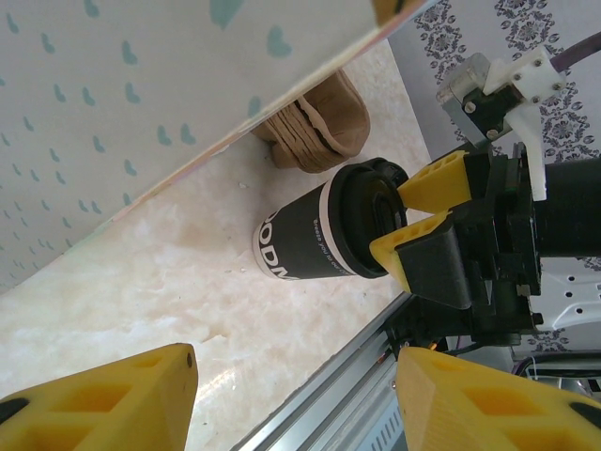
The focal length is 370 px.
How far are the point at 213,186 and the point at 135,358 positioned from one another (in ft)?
0.848

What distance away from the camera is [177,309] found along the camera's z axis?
27.6cm

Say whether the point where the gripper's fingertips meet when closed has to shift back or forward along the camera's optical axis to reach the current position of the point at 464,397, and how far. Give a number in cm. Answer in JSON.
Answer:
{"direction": "back", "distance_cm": 2.8}

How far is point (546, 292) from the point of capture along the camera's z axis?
0.406 metres

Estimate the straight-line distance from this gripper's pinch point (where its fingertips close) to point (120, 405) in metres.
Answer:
0.044

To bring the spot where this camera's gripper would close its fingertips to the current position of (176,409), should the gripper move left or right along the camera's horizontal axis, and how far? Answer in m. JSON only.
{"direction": "left", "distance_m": 0.027}

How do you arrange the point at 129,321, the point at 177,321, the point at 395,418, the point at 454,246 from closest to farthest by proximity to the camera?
the point at 454,246 → the point at 129,321 → the point at 177,321 → the point at 395,418

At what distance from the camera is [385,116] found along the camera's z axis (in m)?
0.614

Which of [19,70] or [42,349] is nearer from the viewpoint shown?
[19,70]

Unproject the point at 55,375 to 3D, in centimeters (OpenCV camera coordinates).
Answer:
(-14.0, 8.6, 21.4)

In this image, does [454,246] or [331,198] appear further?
[331,198]

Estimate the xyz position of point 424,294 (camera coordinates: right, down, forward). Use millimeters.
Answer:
(82, 41, 232)

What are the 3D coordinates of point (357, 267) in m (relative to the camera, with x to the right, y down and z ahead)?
(0.045, 0.028, 0.265)

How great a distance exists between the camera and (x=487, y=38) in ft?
2.186

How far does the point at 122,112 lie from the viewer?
0.066 metres

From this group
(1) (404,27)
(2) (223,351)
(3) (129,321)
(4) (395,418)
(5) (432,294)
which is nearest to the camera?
(5) (432,294)

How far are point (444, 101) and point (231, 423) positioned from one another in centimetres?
26.9

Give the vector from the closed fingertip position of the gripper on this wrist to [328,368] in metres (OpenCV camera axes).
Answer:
(0.034, 0.108, 0.281)

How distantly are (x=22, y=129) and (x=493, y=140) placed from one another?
205 millimetres

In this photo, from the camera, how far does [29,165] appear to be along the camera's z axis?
0.317ft

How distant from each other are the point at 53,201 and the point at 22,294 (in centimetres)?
15.1

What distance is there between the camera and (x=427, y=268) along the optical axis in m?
0.219

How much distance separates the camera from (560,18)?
598 millimetres

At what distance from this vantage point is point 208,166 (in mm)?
329

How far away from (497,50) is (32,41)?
0.779 m

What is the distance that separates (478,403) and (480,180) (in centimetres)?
23.3
